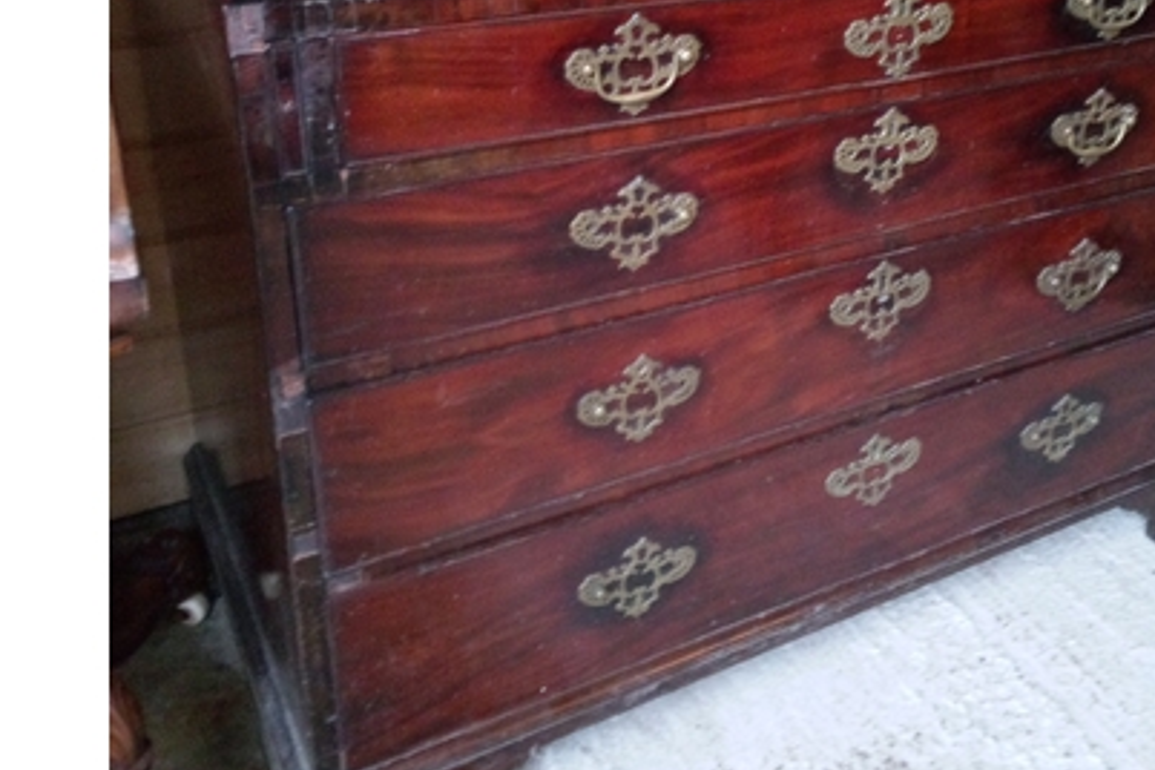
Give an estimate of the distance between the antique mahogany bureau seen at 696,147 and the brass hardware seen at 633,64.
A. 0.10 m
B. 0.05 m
A
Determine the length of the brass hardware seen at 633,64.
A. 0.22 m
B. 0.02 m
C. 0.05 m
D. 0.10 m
D
